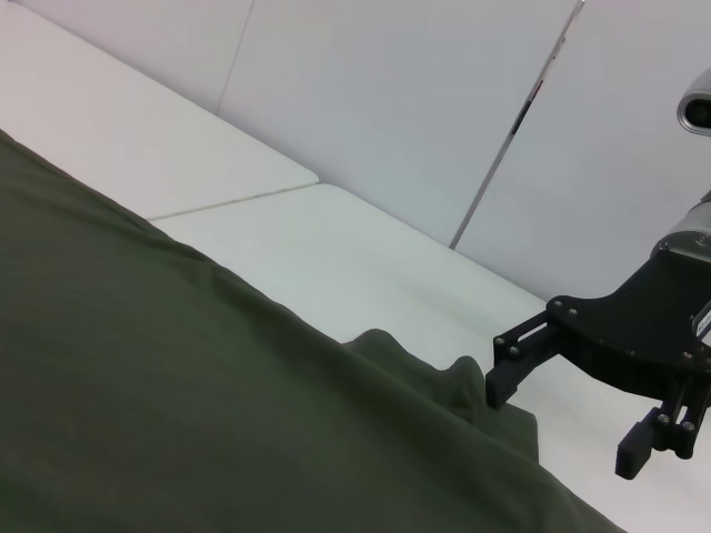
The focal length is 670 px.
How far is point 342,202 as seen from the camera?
0.847 meters

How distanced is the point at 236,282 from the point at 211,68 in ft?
1.715

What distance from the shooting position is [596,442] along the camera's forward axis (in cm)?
56.0

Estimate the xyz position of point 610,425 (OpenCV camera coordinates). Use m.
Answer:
(0.230, 0.136, 0.598)

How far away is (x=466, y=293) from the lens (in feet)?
2.458

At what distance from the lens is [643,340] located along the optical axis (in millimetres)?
365

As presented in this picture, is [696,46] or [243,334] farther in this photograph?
[696,46]

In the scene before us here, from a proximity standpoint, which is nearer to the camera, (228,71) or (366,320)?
(366,320)

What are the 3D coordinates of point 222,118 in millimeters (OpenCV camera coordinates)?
(-176, -215, 956)

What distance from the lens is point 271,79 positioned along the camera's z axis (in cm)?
91.4

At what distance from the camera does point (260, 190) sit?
0.764 meters

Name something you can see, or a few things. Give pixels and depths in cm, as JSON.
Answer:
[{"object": "shirt", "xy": [168, 389], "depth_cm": 39.7}]

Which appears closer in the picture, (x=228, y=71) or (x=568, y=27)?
(x=568, y=27)

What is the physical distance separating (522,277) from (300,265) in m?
0.339

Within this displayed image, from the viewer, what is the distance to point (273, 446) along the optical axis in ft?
1.276

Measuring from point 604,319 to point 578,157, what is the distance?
0.451 m

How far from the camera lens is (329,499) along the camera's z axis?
372 millimetres

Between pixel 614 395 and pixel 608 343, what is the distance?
32.7 centimetres
